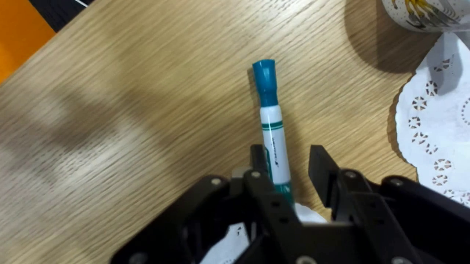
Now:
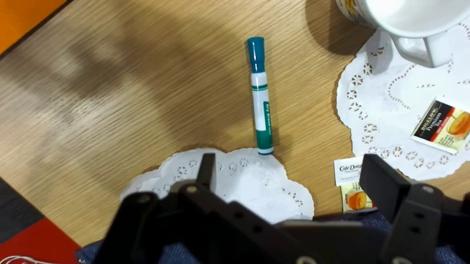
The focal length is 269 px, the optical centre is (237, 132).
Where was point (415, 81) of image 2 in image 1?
out of view
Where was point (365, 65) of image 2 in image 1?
[428, 83]
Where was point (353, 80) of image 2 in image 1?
[414, 103]
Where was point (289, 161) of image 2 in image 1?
hidden
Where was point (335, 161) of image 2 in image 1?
hidden
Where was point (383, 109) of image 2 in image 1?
[457, 138]
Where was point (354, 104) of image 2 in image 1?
[419, 134]
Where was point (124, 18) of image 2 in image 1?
[119, 48]
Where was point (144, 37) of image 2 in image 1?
[144, 70]
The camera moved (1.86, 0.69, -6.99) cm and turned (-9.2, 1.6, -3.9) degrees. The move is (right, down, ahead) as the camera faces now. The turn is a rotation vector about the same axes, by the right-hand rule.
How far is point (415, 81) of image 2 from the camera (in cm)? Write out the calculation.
Same point in image 1: out of view, so can't triangulate
Depth by eye ≈ 30.0 cm
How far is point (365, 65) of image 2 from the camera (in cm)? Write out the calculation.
Same point in image 1: (428, 83)
Lens distortion: small
Corrected for the turn = (428, 83) rotated by (9.2, -1.6, 3.9) degrees = (428, 52)
Shift in x = 428 - 365 = 63 px
Pixels from centre = 428 - 237 = 191 px
Depth = (focal length × move right - pixels from centre × move ahead) / shift = (269 × 1.86 - 191 × (-6.99)) / 63 = (500.34 - (-1335.09)) / 63 = 1835.43 / 63 = 29.1 cm
